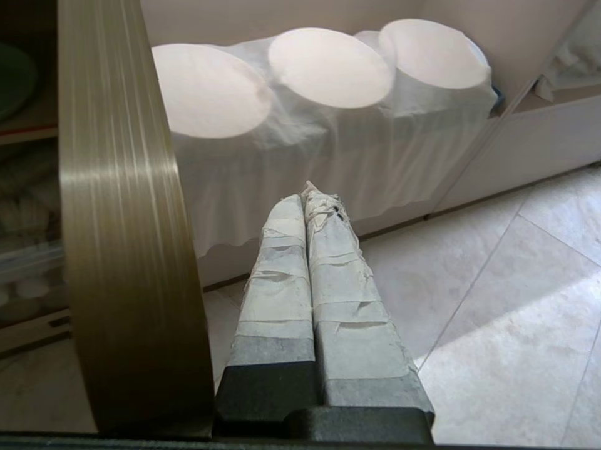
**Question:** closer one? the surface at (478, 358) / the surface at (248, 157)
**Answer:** Going with the surface at (248, 157).

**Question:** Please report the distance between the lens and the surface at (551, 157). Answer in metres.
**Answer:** 1.255 metres or so.

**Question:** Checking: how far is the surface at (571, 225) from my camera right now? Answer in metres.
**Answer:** Around 1.427 metres.

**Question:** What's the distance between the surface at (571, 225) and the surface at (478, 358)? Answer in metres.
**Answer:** Roughly 0.683 metres in a straight line.

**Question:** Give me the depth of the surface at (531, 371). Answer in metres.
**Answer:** Its depth is about 1.069 metres.

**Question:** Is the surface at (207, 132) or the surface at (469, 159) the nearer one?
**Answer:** It's the surface at (207, 132).

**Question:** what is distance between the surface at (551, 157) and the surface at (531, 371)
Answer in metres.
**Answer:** My estimate is 0.632 metres.

